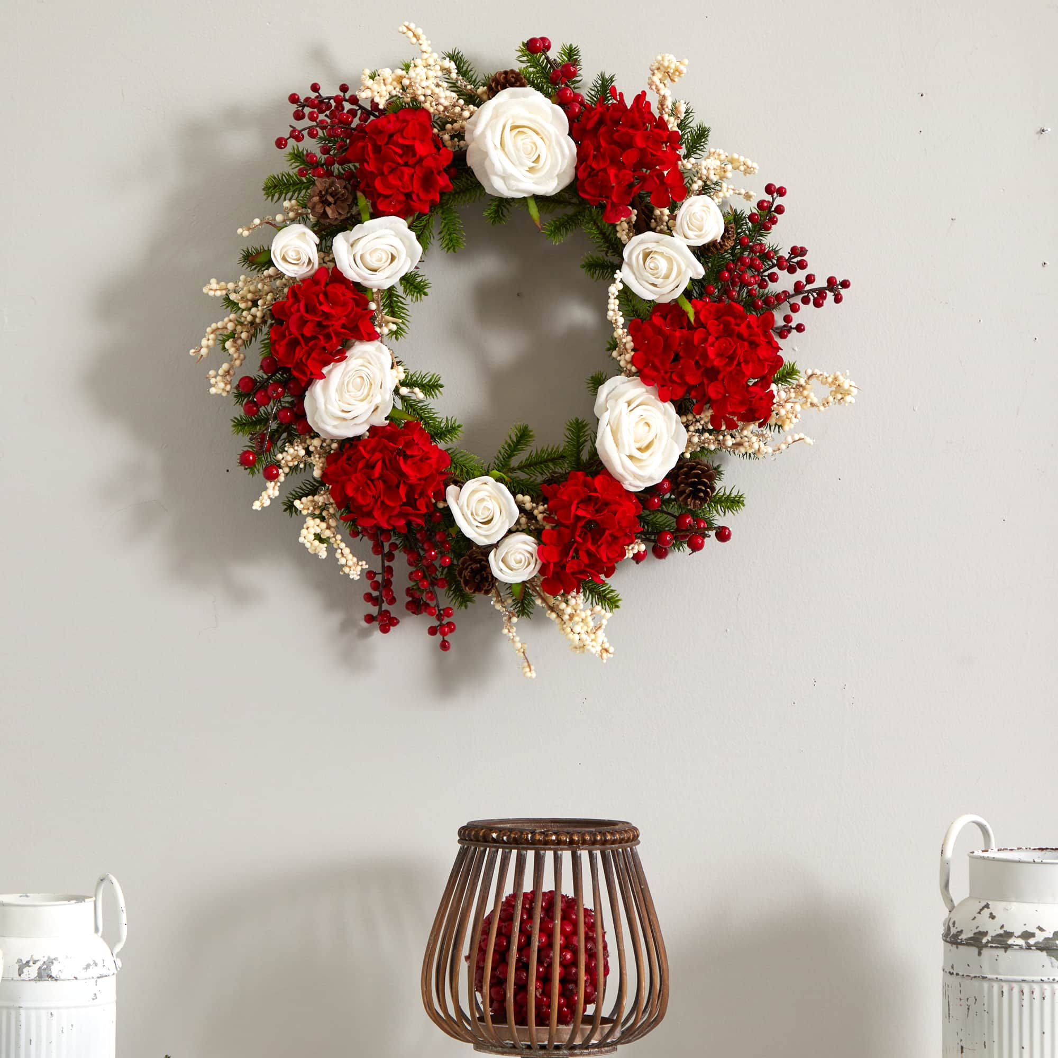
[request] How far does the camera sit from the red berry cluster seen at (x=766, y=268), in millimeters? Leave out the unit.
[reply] 1701
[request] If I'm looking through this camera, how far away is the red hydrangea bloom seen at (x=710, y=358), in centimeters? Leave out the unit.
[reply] 162.0
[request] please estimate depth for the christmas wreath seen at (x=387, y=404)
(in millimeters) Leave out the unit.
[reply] 1624
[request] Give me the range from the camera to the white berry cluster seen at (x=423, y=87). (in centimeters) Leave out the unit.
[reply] 164.4
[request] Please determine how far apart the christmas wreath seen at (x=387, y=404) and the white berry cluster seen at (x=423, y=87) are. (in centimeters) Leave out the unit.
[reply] 30.2
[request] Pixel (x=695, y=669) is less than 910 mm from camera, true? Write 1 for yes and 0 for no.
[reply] 0
